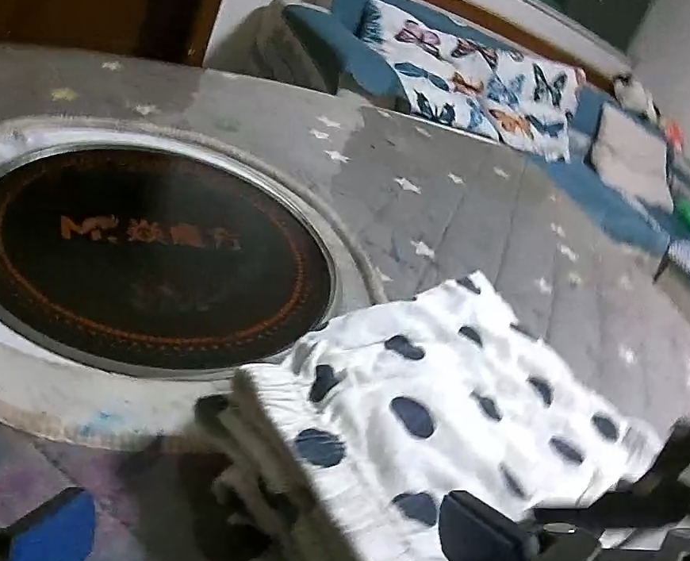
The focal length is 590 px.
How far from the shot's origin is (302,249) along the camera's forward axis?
1.273 feet

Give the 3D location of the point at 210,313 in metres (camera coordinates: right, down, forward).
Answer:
(-0.070, 0.017, 0.302)

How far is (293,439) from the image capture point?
190mm

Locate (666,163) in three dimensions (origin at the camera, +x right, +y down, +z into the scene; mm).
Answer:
(1880, -722, 3038)

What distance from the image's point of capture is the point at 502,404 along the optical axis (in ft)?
0.94

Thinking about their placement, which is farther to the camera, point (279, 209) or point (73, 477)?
point (279, 209)

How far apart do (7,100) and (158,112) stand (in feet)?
0.43

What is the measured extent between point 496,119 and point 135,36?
1520mm

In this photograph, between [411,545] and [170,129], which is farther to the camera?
[170,129]

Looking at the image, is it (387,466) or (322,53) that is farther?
(322,53)

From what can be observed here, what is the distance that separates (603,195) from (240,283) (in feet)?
8.32

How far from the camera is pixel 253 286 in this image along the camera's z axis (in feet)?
1.10

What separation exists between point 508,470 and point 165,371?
0.524 feet

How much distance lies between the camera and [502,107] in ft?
7.92

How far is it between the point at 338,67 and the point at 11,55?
3.817 feet

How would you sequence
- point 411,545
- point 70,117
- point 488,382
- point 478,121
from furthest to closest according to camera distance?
point 478,121, point 70,117, point 488,382, point 411,545

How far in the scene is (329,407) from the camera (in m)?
0.21

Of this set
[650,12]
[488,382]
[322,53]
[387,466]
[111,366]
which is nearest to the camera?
[387,466]

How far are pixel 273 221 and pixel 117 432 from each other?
21.6cm

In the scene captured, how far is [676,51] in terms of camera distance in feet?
10.59

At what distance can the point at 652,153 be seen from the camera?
2909mm

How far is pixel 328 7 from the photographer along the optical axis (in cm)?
210.1

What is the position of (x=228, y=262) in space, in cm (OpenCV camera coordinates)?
(-6.9, -1.1, 34.4)
